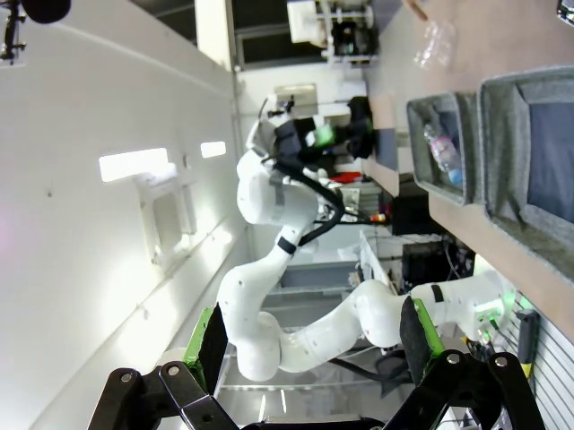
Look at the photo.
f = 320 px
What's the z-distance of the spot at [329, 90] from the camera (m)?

Around 5.09 metres.

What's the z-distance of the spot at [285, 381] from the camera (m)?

Around 3.43 metres.

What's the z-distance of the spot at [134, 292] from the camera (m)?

Around 2.25 metres.

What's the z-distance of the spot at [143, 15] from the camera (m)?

Around 2.35 metres.

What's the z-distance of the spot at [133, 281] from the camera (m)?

Around 2.24 metres.

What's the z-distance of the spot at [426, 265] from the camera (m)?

Around 2.74 metres.

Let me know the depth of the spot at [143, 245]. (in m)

Around 2.45 metres.

